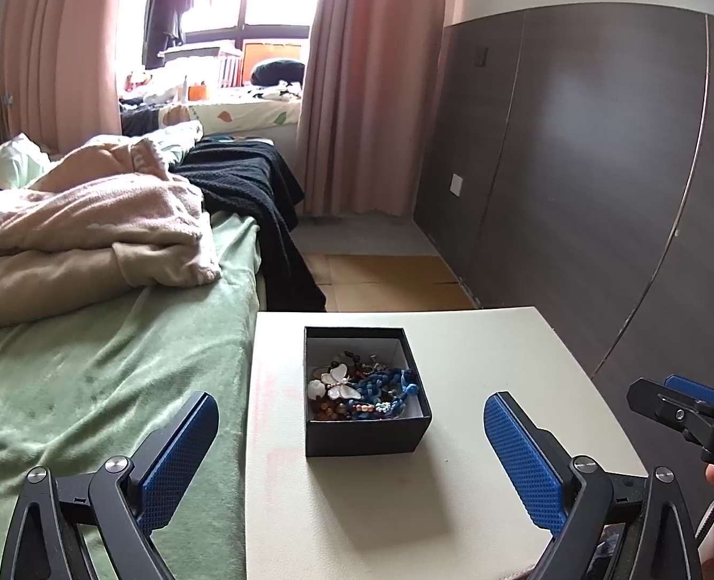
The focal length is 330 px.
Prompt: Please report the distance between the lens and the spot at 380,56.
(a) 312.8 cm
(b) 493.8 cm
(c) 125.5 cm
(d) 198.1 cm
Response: c

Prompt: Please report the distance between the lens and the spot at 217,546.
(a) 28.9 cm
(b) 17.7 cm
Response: b

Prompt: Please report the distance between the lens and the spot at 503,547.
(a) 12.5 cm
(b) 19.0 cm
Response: b

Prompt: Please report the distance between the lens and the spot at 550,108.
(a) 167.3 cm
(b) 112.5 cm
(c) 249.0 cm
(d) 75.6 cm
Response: d

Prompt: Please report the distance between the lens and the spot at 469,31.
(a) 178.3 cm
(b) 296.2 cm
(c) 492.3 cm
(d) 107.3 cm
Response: d

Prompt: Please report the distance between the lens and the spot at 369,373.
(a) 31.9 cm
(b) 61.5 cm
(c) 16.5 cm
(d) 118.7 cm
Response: a

